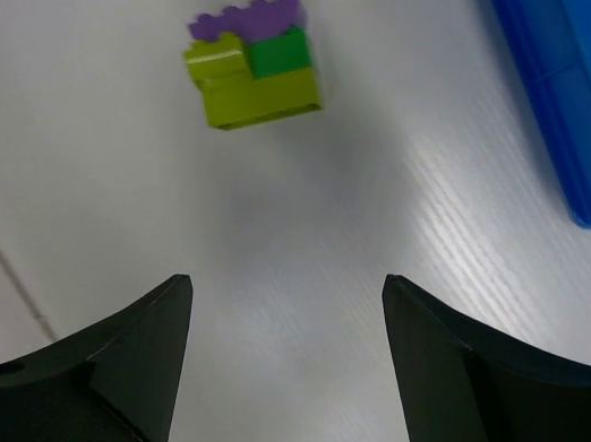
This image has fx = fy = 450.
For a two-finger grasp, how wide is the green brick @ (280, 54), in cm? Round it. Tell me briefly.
The span of the green brick @ (280, 54) from edge to edge is 2cm.
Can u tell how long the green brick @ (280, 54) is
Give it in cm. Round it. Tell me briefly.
Based on the photo, the length of the green brick @ (280, 54) is estimated at 3cm.
